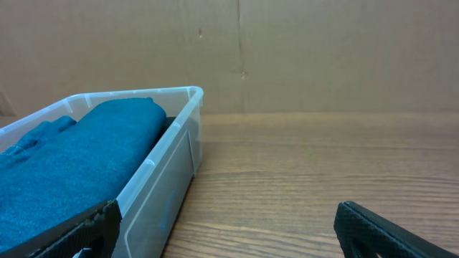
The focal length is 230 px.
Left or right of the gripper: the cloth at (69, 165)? left
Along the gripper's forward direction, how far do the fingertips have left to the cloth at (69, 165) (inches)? 4.8
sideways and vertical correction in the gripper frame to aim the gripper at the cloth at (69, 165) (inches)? 6.3 left; 2.3 down
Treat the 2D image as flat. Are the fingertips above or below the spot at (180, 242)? above
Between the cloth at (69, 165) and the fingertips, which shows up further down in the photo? the fingertips
